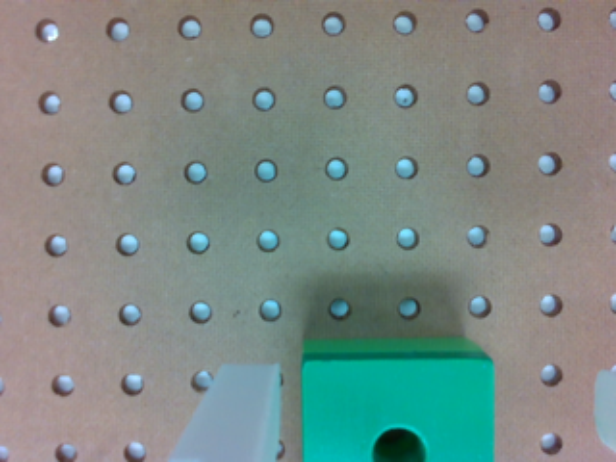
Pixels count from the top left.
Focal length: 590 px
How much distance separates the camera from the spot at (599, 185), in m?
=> 0.212 meters
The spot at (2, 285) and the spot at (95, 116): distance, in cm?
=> 6.9 centimeters
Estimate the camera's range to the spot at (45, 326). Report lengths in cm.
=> 21.4 centimeters
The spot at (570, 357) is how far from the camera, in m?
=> 0.215 meters
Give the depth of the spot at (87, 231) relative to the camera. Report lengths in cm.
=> 21.3 centimeters
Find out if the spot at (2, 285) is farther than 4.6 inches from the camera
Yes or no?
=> Yes
